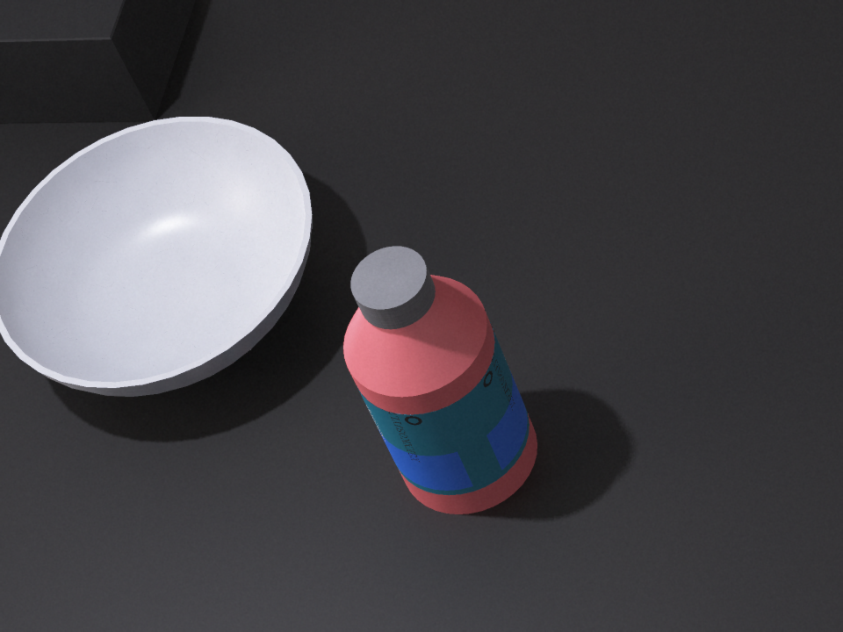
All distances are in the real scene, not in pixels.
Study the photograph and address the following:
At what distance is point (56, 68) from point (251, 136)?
12.1cm

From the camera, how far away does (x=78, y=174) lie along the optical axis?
117.3 centimetres

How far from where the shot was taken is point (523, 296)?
110.9 centimetres

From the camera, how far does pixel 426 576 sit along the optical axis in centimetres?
103.7

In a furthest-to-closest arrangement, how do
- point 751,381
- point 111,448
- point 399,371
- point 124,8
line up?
1. point 124,8
2. point 111,448
3. point 751,381
4. point 399,371

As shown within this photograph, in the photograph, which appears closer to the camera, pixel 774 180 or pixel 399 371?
pixel 399 371

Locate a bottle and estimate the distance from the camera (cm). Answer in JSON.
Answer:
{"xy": [437, 384], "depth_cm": 98.1}

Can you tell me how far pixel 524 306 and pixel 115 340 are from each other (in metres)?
0.19

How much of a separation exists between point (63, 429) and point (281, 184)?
0.15 metres

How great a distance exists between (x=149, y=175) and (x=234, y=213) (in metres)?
0.04

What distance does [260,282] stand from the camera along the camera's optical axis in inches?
45.19

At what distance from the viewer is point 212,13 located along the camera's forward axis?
4.157ft

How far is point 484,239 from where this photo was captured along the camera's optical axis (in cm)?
113.4

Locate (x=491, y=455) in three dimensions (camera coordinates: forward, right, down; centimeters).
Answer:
(102.5, 2.8, 5.6)

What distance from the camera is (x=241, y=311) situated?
44.92 inches

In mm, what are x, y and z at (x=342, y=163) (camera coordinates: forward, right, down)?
(1184, -37, -71)

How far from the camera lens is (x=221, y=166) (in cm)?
117.1

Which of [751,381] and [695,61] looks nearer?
[751,381]
